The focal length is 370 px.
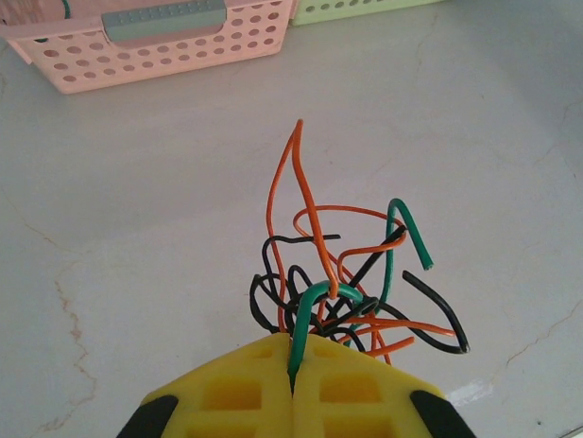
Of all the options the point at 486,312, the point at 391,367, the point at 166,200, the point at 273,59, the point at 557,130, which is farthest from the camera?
the point at 557,130

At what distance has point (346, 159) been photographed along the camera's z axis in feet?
1.071

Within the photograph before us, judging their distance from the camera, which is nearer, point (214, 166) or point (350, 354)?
point (350, 354)

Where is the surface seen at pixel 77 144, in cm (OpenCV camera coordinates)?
(-17.0, -5.9, 29.1)

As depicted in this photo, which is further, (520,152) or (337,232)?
(520,152)

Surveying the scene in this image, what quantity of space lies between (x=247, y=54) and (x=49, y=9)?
17.2cm

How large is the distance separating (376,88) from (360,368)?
1.062 ft

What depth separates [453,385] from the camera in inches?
11.49

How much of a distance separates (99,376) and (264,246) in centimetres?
14.6

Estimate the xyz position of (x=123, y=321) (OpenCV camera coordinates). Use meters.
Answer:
(-0.121, 0.073, 0.265)

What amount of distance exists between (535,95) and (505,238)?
0.165 m

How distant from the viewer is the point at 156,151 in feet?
0.985

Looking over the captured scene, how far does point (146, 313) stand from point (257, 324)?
0.081 meters

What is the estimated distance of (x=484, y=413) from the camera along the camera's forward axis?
29.0 cm

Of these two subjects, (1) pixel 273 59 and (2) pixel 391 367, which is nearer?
(2) pixel 391 367

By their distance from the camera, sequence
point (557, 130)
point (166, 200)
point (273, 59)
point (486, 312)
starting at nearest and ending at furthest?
point (166, 200) → point (486, 312) → point (273, 59) → point (557, 130)

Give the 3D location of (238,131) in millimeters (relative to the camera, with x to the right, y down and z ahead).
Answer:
(-45, -74, 317)

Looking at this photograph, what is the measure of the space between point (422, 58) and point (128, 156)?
0.966ft

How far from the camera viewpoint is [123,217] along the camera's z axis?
0.283m

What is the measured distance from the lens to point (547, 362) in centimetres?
30.9

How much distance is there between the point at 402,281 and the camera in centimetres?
30.7

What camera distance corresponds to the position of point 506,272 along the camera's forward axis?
1.064 feet

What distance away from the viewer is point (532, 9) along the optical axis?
41.2cm
